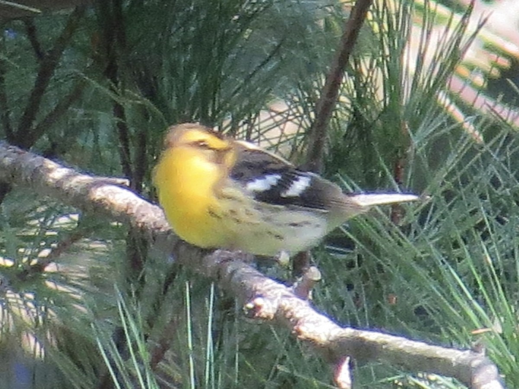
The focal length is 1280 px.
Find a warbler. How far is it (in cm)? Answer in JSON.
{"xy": [248, 195], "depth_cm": 52.0}
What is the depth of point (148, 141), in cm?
52.8
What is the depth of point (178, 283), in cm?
51.6
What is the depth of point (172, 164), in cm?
50.2
